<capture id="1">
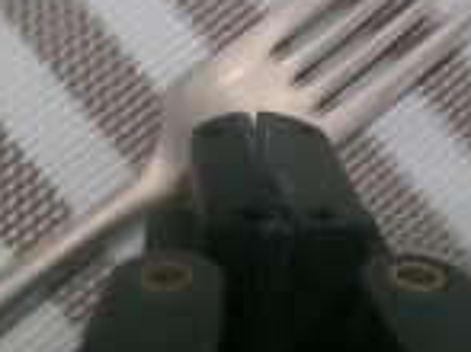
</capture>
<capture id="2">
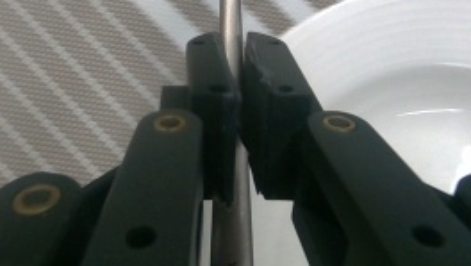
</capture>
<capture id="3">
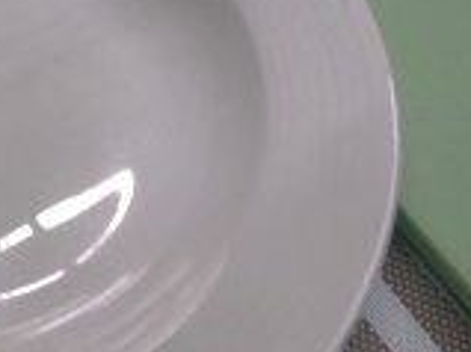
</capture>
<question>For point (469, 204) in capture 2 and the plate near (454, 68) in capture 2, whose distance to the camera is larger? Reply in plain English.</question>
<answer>The plate near (454, 68) in capture 2 sits farther back.</answer>
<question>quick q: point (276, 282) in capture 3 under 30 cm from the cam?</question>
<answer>Yes.</answer>
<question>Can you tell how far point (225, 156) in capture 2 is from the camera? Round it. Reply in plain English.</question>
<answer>9 cm or so.</answer>
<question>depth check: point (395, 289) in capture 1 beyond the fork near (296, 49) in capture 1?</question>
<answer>No.</answer>
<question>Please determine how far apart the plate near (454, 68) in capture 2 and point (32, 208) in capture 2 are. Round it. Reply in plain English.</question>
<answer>15 cm</answer>
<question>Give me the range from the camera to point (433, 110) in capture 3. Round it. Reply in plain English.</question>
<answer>I'd say 20 cm.</answer>
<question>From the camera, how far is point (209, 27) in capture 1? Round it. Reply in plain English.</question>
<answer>Maybe 12 cm.</answer>
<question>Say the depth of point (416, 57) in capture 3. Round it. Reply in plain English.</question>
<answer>The camera is 21 cm from point (416, 57) in capture 3.</answer>
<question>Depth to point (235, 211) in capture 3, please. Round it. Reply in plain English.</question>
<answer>I'd say 15 cm.</answer>
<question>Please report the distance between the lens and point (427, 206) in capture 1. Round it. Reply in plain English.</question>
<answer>Approximately 11 cm.</answer>
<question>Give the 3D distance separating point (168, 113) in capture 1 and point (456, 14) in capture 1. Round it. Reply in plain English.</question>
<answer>roughly 5 cm</answer>
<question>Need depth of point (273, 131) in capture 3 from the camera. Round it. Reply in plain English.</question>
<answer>16 cm.</answer>
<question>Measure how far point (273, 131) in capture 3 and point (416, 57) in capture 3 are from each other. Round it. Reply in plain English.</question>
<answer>8 cm or so.</answer>
